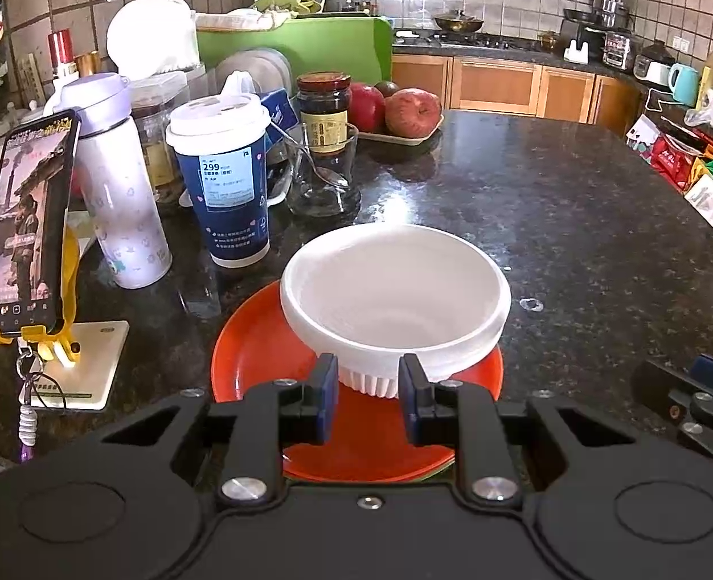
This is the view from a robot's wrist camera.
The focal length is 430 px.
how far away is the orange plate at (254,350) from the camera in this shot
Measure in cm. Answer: 31.2 cm
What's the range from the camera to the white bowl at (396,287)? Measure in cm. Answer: 28.1 cm
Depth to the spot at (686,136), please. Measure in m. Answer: 1.669 m
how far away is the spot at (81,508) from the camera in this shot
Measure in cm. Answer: 5.0 cm
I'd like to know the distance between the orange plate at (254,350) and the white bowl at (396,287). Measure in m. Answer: 0.118 m
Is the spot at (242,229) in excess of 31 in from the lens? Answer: No
